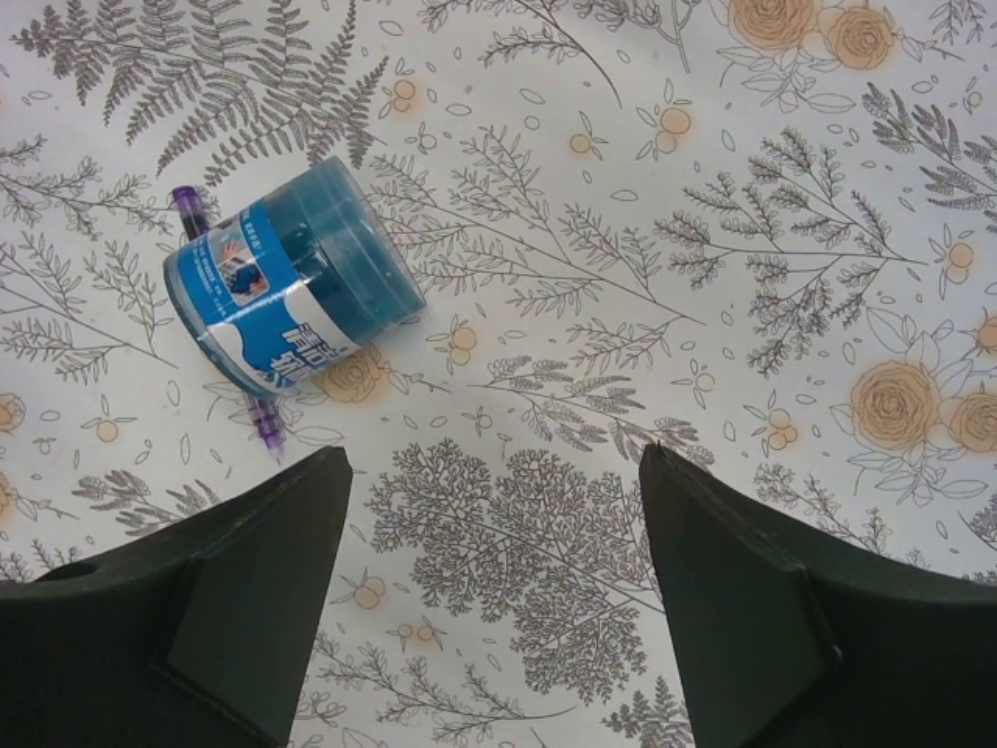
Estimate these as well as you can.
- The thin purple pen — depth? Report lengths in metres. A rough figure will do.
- Roughly 0.26 meters.
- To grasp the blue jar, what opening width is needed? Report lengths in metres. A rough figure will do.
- Roughly 0.07 meters.
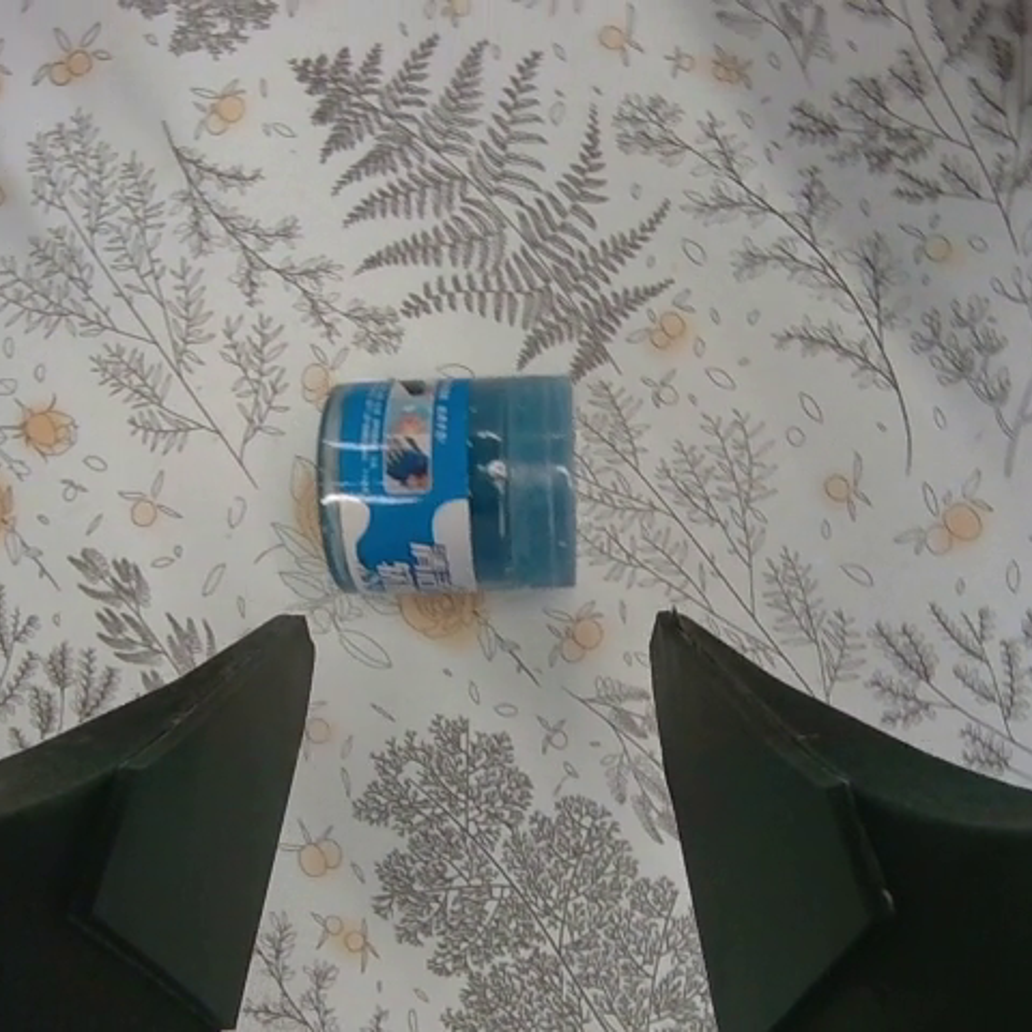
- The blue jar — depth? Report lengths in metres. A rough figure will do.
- Roughly 0.23 meters.
